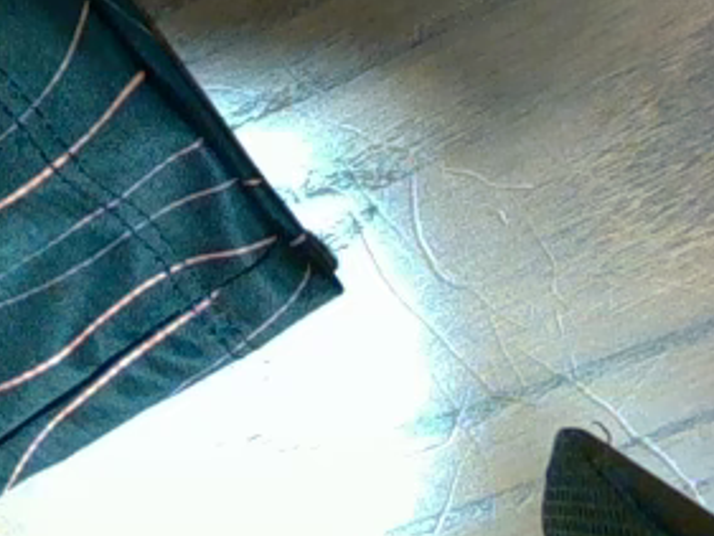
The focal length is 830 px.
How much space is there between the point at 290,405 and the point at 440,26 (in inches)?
2.73

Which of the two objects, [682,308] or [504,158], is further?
[682,308]

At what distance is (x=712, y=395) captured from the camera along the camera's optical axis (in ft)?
0.53

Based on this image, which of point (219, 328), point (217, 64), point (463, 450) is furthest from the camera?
point (463, 450)

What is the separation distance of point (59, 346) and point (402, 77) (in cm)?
7.0

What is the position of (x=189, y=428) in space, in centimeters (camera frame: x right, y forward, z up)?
(-3.0, 14.5, -2.8)

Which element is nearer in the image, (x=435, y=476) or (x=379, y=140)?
(x=379, y=140)

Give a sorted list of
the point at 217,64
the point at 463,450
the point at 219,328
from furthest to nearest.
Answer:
1. the point at 463,450
2. the point at 219,328
3. the point at 217,64

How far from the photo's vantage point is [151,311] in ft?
0.43

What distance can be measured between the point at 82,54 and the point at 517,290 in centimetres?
8.0

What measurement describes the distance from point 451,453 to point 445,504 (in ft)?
0.04

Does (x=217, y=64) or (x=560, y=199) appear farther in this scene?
(x=560, y=199)

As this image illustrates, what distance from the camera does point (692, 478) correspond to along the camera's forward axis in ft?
0.57

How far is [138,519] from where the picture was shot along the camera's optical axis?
0.504 feet

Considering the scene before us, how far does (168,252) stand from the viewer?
0.13 metres

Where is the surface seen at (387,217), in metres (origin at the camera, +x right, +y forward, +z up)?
(0.004, 0.132, 0.008)

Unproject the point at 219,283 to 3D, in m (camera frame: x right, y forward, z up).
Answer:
(-0.022, 0.133, -0.002)

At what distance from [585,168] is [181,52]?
0.216 feet

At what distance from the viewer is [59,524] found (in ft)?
0.49

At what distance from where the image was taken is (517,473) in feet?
0.54

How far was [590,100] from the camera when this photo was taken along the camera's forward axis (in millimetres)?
129

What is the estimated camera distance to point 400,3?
0.12 meters
